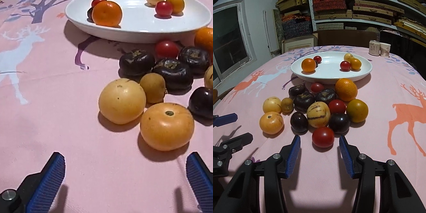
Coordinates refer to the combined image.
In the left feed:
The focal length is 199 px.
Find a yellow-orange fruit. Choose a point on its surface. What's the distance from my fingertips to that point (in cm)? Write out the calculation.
Where the fingertips would meet: pixel (124, 156), depth ≈ 13.1 cm
Yellow-orange fruit: pixel (167, 126), depth ≈ 14.5 cm
Ahead = object depth - fingertip depth = 14.5 - 13.1 = 1.4 cm
Right of the fingertips ≈ 3.2 cm
Down from the fingertips ≈ -1.9 cm
Total distance = √(ahead² + right² + down²) = √(1.4² + 3.2² + (-1.9)²) = 4.0 cm
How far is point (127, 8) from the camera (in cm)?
36.9
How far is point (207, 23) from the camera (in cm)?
26.3
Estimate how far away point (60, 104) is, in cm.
19.9
